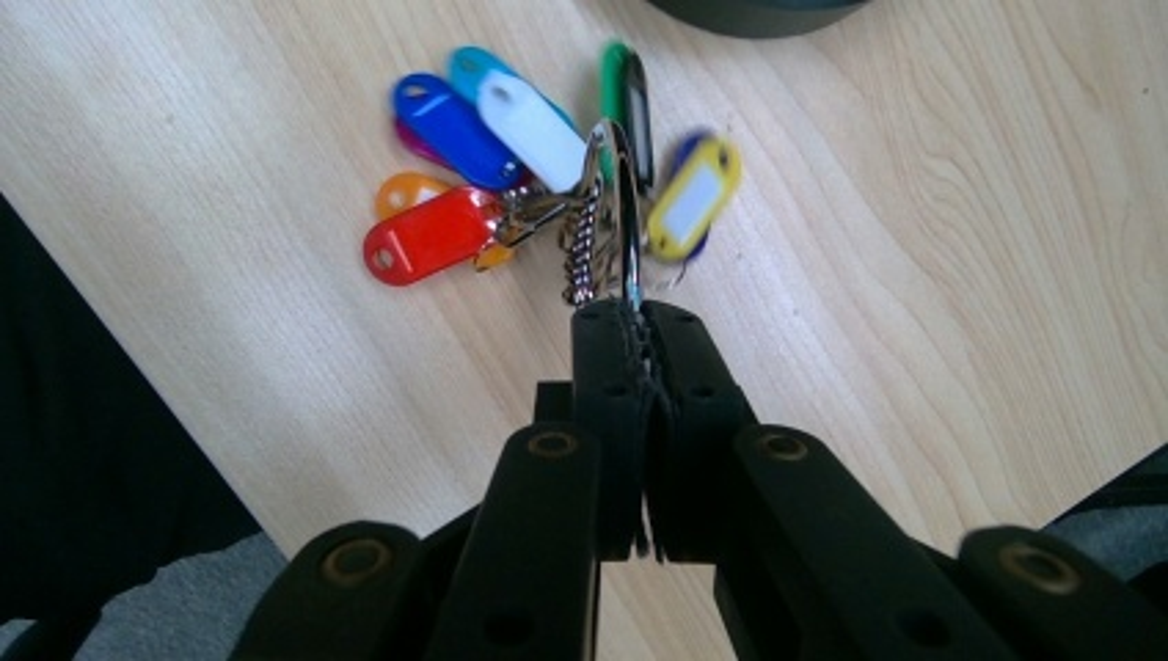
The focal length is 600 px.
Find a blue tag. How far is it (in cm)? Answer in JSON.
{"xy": [450, 122], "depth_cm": 18.8}
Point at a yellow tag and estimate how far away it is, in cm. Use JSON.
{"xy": [695, 194], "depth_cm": 21.3}
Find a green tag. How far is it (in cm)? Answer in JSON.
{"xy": [615, 75], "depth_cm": 19.7}
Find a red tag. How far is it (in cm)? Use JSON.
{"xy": [428, 235], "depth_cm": 19.2}
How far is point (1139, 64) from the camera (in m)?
0.24
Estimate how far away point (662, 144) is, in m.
0.21
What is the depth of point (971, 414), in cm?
26.0
